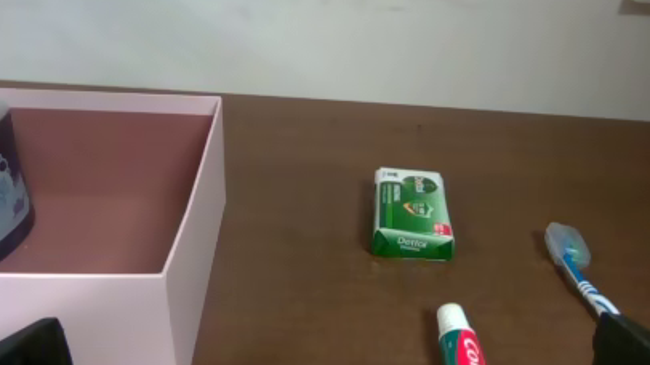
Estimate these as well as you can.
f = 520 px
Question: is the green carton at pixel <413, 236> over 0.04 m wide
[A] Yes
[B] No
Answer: [A] Yes

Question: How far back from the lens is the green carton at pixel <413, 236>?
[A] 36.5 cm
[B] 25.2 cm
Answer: [A] 36.5 cm

